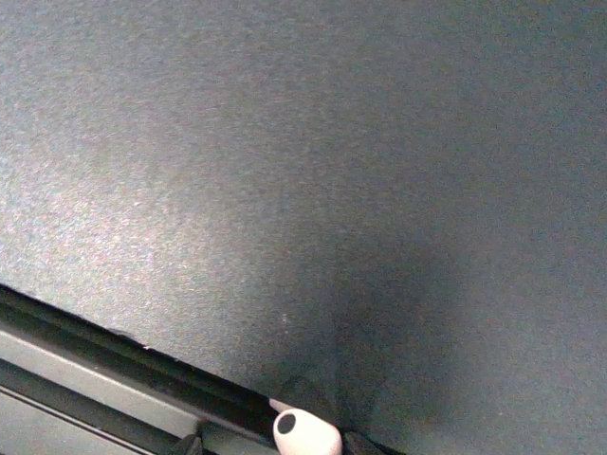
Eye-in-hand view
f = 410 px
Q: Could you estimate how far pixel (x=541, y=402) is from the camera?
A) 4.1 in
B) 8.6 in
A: A)
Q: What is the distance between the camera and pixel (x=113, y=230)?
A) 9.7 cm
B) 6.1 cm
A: A)
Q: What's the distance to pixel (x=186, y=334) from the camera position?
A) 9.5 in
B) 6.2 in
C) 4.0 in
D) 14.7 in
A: C)
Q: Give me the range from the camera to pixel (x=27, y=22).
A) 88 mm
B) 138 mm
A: A)
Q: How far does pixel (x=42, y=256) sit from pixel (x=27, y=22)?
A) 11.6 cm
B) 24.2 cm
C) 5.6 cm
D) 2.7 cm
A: C)
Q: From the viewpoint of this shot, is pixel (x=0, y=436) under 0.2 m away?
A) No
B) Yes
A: B)
